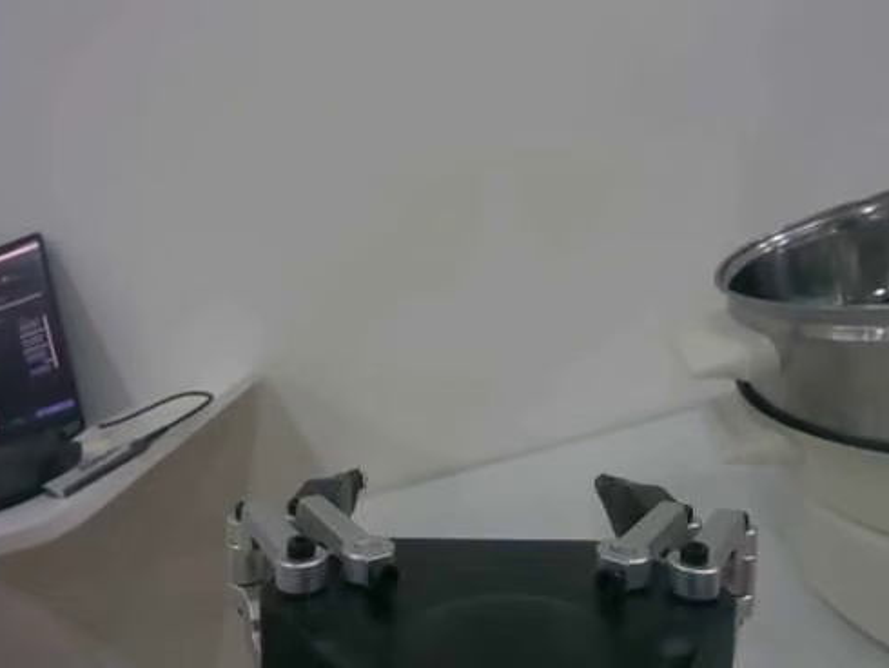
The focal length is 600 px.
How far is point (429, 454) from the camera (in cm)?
74.9
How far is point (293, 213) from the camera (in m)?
0.692
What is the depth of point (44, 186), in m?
0.712
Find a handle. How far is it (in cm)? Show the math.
Pixel: (722, 349)
Edges: (689, 371), (757, 333)
Apparent size = sqrt((757 - 689)^2 + (371 - 333)^2) = 78 px
Actual size: about 4.5 cm
Distance from the camera = focal length * actual size / apparent size = 600 * 4.5 / 78 = 34.6 cm
